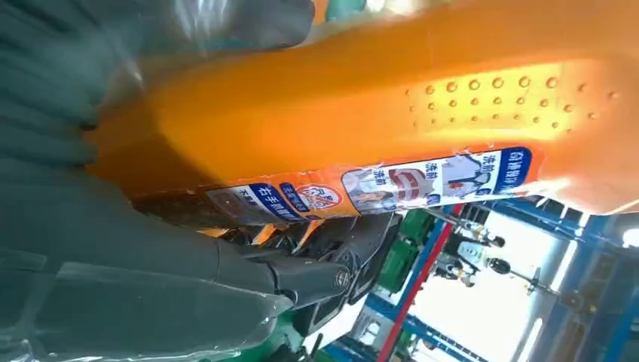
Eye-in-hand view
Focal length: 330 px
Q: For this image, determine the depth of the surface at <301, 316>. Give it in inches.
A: 27.3
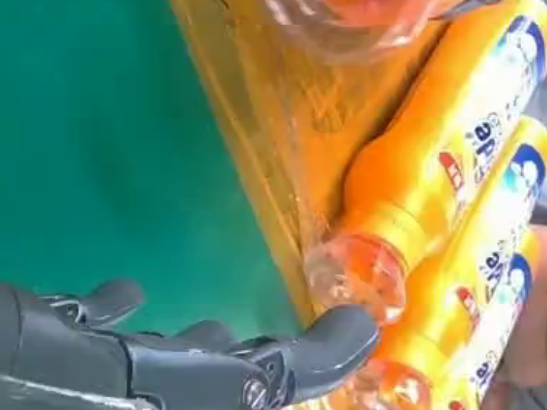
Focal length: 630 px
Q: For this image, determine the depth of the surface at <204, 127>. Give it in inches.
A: 12.6
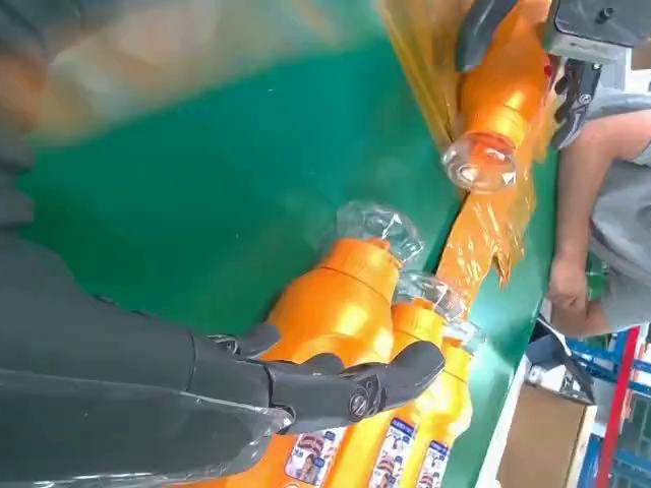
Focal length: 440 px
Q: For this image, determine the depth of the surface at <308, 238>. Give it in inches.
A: 11.9
